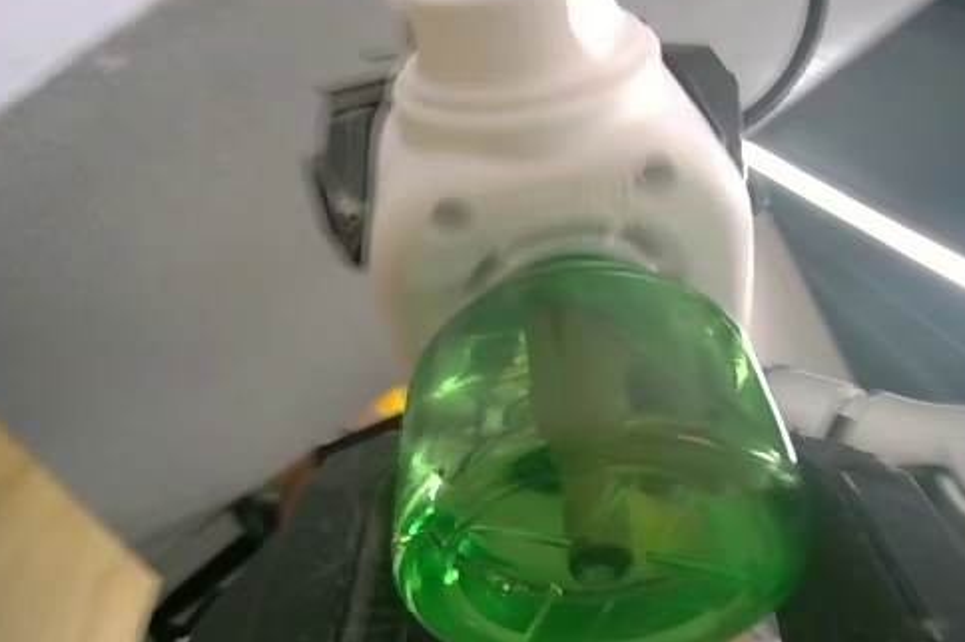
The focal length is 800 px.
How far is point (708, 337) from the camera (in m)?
0.085
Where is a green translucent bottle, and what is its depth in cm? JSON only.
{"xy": [601, 507], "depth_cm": 7.5}
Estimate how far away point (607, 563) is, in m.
0.078
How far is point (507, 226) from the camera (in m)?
0.101
